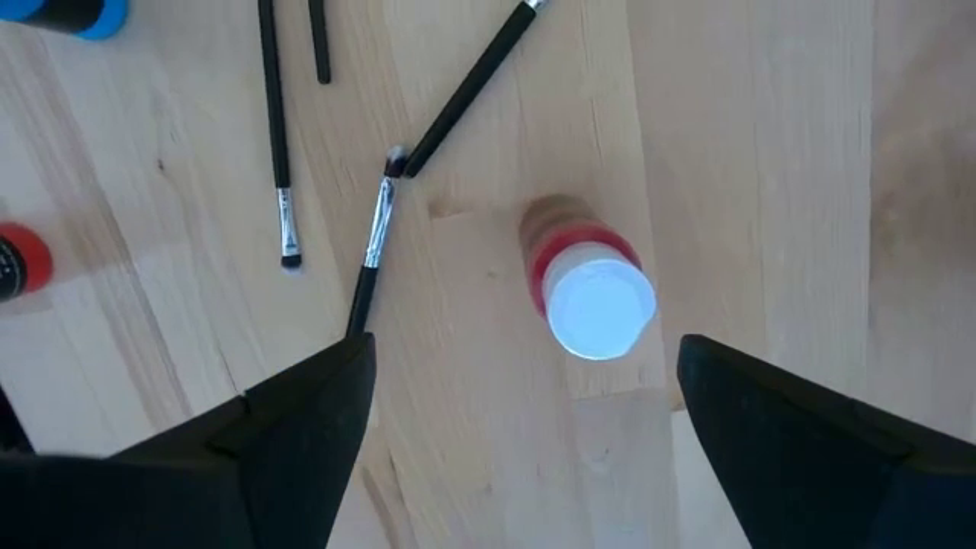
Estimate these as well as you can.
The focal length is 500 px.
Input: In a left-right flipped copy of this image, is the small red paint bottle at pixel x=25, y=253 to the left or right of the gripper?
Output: Right.
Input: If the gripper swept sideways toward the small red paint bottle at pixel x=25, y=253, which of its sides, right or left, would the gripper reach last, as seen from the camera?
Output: Left.
